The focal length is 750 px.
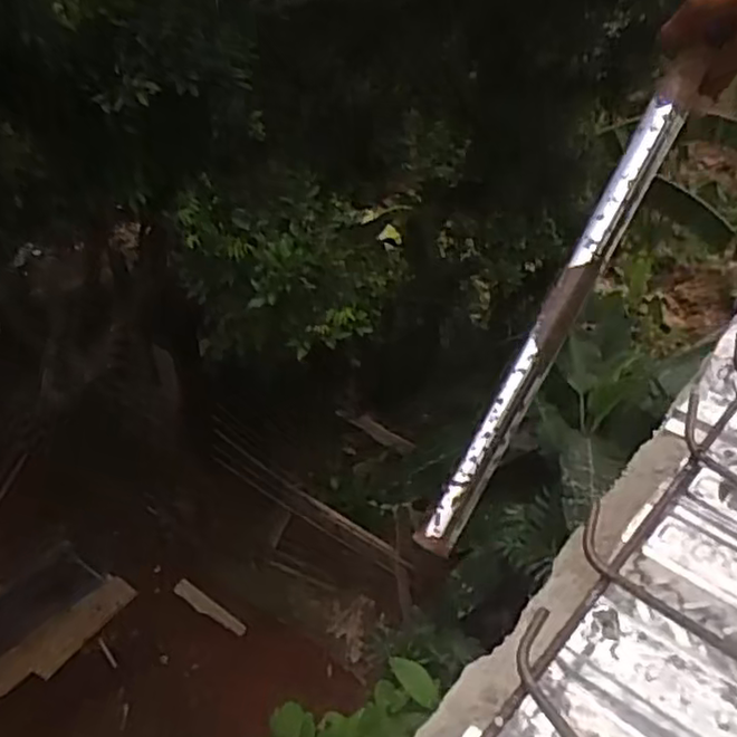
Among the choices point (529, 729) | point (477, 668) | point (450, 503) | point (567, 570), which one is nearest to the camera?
point (450, 503)

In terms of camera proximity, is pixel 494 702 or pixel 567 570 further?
pixel 567 570

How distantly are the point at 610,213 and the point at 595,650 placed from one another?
342 mm

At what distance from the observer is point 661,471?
29.06 inches

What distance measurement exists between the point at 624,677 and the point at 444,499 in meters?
0.228

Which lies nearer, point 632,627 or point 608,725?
point 608,725

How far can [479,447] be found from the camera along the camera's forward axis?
0.481 metres

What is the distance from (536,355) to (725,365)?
46.3 centimetres

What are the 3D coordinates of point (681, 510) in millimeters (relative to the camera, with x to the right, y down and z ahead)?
(273, 124, 651)

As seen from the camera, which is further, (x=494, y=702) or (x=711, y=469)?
(x=711, y=469)

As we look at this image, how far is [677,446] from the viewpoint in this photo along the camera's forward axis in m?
0.772

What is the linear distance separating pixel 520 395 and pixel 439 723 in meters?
0.249

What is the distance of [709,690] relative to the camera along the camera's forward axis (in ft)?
1.830

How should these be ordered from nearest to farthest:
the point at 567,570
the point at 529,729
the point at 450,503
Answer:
the point at 450,503, the point at 529,729, the point at 567,570

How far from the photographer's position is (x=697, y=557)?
1.984 feet

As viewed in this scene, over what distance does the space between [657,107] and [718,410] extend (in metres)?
0.477

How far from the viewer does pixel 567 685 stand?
568 mm

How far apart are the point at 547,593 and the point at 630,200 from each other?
1.086ft

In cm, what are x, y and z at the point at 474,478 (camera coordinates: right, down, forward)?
(6.8, 7.0, 47.9)

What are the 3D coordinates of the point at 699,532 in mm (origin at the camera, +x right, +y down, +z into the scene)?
(277, 137, 625)

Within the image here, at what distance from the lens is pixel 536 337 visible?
1.599 ft

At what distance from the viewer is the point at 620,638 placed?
1.962 ft

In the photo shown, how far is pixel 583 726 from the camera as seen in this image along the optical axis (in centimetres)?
54.0
